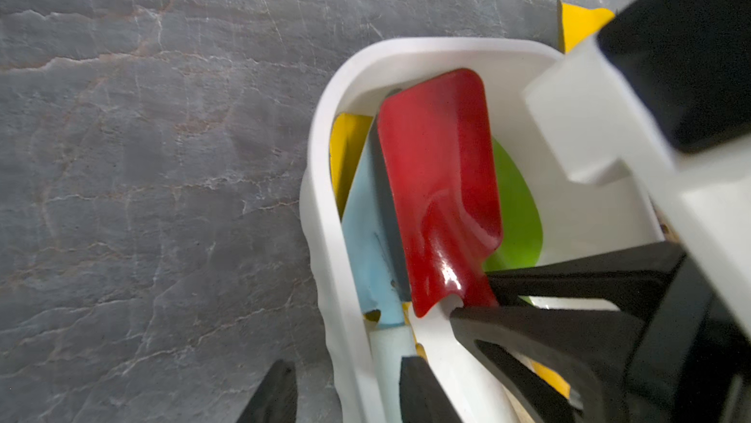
1. Find the depth of the white tub near (598, 231). Answer in centimeters. Just the number.
17.8
2. Is the white tub near (598, 231) left or right of the robot hand?
right
